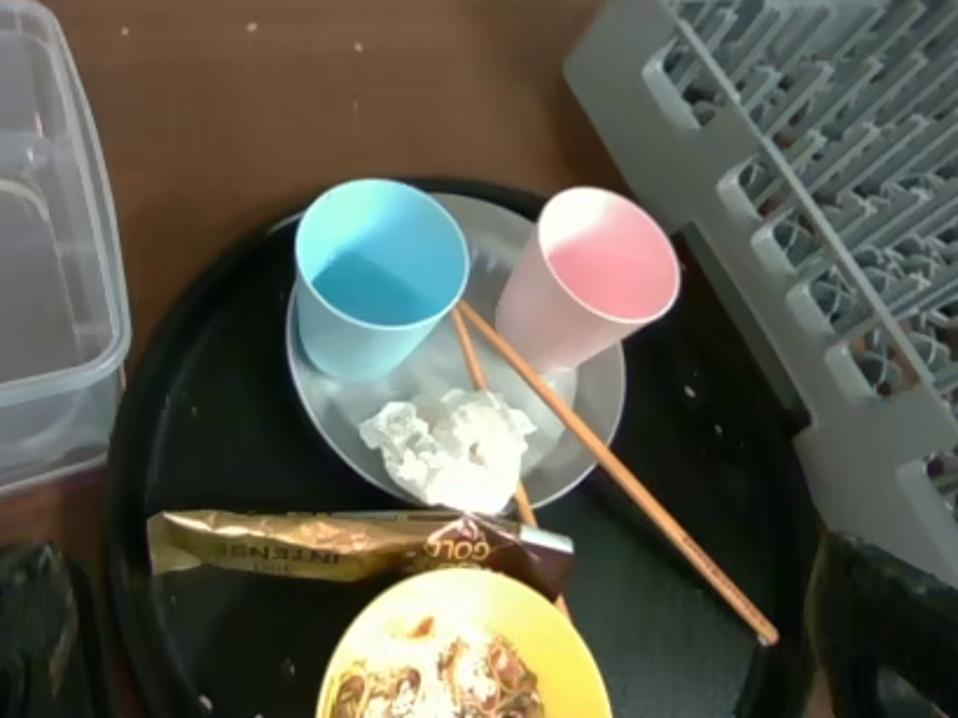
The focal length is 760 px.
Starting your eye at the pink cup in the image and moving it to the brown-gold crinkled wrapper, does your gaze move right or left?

left

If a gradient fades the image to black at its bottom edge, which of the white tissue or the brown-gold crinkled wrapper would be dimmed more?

the brown-gold crinkled wrapper

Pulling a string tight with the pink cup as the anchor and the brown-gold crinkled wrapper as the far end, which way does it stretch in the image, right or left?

left

